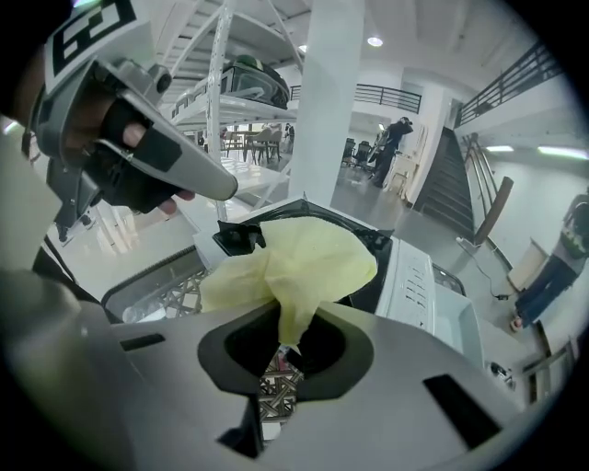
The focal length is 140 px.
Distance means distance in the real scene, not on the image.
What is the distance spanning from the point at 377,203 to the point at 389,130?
173.9 cm

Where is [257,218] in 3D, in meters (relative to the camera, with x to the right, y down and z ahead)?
(-0.060, -0.019, 0.232)

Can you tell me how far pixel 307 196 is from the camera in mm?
829

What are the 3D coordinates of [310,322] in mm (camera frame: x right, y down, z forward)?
(11, 57, 75)

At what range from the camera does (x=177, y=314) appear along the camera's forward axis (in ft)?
0.53

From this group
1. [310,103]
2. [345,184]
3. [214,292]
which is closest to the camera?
[214,292]

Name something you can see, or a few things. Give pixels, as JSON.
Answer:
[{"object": "cloth", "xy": [299, 261]}]

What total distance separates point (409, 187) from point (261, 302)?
305.2cm

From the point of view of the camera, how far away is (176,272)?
0.21m

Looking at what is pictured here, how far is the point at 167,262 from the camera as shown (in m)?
0.22

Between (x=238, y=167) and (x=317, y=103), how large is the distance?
29.65 inches

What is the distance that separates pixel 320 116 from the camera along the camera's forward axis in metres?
0.57

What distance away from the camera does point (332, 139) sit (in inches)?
26.55

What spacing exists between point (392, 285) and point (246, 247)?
191 millimetres

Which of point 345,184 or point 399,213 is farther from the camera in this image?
point 345,184

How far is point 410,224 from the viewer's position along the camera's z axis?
1.59 metres

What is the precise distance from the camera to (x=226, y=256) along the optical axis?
156 mm

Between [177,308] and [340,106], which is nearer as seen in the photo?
[177,308]
